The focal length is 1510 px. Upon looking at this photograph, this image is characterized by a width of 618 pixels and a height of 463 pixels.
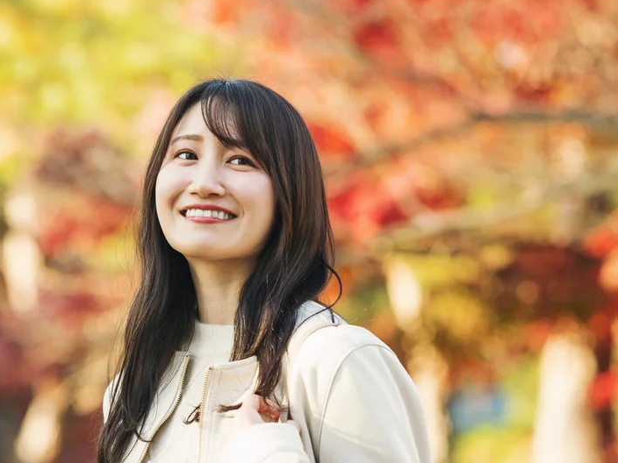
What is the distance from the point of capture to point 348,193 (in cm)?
808

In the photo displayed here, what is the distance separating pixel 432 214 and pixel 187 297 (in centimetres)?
556

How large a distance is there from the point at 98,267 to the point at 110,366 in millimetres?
6495

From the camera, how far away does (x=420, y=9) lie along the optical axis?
7.59 meters

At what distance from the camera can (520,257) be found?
8.48 m

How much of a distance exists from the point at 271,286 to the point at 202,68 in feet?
28.9

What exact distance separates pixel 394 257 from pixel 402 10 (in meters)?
1.42

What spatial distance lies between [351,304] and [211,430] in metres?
6.99

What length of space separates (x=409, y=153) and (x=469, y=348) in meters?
2.48

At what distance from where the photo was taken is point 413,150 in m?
7.29

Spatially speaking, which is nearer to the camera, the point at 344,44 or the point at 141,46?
the point at 344,44

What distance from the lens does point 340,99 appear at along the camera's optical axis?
750cm

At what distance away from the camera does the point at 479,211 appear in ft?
23.8

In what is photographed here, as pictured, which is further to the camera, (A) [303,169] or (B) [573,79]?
(B) [573,79]

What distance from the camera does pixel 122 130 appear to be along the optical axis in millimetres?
11029

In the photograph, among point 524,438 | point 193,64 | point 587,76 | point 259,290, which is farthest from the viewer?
point 524,438

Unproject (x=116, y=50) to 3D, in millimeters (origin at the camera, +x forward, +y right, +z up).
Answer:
(12223, -1568, 1475)

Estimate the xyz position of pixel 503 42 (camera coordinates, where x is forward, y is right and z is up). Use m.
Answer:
(7.66, 0.98, 0.96)

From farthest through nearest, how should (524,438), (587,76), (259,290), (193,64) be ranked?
(524,438) > (193,64) > (587,76) > (259,290)

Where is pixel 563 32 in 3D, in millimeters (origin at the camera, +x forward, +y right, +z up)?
(7404, 1239, 975)

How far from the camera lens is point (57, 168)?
8009 mm

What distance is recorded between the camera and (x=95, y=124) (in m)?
9.23

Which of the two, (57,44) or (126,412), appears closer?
(126,412)
